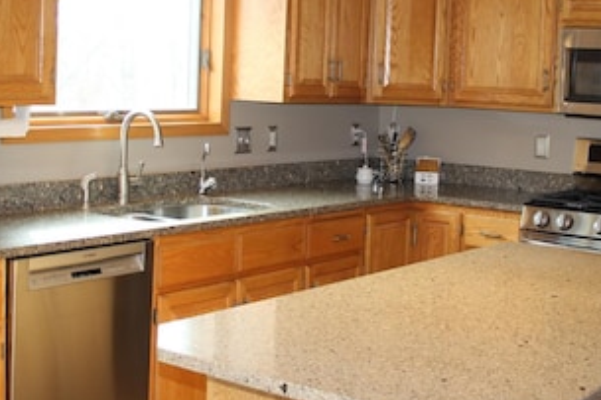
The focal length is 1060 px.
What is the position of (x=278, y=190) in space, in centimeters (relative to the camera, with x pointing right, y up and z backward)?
(-11, 5, -518)

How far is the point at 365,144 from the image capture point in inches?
232

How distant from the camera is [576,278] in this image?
10.1 ft

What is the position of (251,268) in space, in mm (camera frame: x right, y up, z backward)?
(-197, -275, -4269)

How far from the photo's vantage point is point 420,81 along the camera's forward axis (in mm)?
5352

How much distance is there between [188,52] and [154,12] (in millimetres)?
289

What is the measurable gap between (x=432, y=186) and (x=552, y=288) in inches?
102

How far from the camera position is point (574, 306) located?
2.71m

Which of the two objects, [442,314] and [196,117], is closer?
[442,314]

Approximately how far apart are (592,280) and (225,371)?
139 centimetres

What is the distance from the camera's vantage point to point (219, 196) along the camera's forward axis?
489 cm

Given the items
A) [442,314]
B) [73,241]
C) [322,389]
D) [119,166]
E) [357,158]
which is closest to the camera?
[322,389]

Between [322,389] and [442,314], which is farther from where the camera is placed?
[442,314]

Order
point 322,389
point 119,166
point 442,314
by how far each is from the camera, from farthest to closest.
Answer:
point 119,166 → point 442,314 → point 322,389

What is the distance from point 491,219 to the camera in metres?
5.01

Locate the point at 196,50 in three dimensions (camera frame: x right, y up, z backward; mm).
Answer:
(-487, 699, -4921)

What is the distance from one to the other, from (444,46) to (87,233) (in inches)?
96.8

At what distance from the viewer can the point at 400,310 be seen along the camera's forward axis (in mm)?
2605

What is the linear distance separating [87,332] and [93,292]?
134 mm

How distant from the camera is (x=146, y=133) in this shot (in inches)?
179

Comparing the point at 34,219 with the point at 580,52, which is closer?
the point at 34,219

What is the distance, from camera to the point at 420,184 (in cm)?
553

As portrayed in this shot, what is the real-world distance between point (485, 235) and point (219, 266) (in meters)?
1.51
